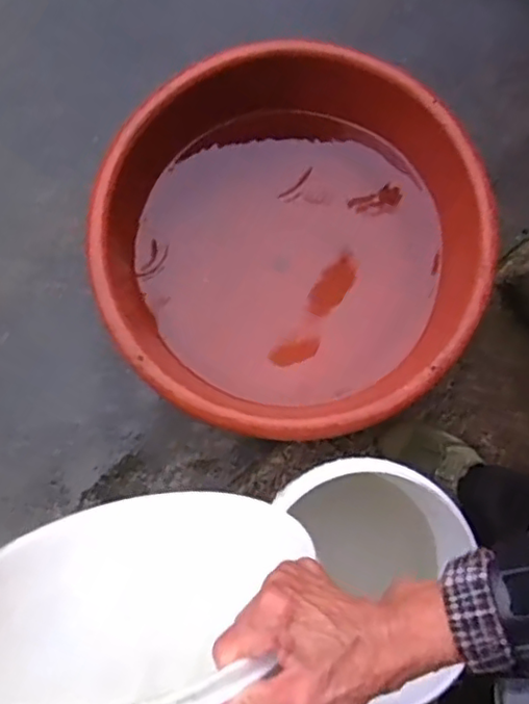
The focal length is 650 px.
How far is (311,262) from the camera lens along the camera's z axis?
3.419 feet

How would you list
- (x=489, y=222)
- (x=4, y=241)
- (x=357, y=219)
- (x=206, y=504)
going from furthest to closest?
(x=4, y=241)
(x=357, y=219)
(x=489, y=222)
(x=206, y=504)

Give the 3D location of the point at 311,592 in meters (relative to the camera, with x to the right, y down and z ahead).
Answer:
(0.025, 0.127, 0.364)

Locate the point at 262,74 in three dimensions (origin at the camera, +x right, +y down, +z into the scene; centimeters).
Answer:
(-0.3, -40.9, 91.1)

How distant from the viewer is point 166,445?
112.2cm

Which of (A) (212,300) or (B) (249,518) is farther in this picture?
(A) (212,300)

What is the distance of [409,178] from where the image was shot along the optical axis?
3.345ft

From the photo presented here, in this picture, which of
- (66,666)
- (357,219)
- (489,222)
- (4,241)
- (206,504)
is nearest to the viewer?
(66,666)

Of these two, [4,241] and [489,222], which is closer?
[489,222]

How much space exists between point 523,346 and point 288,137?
0.52 meters

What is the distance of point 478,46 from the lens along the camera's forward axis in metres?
1.17

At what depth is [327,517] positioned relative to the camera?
36.03 inches

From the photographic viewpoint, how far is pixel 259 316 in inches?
42.21

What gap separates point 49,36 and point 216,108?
21.75 inches

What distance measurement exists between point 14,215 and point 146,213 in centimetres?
28.7

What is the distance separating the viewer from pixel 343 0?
1.20 meters

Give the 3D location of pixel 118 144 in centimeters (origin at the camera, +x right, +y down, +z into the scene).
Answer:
(-19.9, -28.5, 85.4)

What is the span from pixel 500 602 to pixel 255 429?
51.4 cm

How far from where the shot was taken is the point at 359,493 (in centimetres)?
92.1

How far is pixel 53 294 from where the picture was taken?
44.21 inches

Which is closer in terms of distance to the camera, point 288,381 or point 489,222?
point 489,222

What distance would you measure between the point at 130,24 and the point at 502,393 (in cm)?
104.8

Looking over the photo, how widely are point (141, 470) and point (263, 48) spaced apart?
0.70 m
